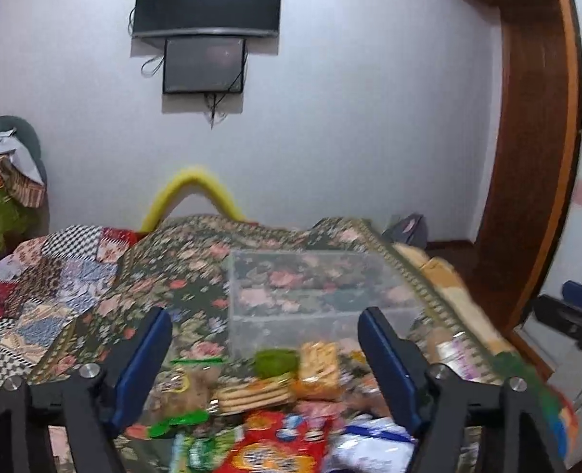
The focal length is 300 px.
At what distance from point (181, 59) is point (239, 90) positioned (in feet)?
1.073

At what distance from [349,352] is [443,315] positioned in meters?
0.198

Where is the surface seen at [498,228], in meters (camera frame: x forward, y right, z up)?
(1.827, 1.571, 0.057)

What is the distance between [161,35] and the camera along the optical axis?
42.23 inches

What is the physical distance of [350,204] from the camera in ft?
5.820

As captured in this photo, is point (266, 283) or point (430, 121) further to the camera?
point (430, 121)

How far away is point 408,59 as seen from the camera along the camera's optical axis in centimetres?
146.4

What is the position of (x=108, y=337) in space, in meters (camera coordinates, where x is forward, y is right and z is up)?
(0.370, -0.274, -0.157)

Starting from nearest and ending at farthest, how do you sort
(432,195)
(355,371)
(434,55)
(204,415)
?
(204,415) → (355,371) → (434,55) → (432,195)

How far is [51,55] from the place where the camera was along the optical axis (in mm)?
954

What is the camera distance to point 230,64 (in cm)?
121.2

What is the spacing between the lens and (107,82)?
3.727ft

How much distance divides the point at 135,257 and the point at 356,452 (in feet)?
2.384

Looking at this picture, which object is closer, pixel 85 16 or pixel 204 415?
pixel 204 415

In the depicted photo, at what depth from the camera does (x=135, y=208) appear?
1440 millimetres

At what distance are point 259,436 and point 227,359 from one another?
14.0cm

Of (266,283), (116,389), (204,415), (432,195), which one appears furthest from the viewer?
(432,195)

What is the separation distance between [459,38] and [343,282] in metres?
2.053

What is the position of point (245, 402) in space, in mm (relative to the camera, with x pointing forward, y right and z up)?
(256, -41, -164)

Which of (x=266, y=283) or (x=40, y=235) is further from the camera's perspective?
(x=40, y=235)

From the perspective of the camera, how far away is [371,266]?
495 millimetres

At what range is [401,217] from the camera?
1915 mm

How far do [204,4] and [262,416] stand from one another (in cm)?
155.4
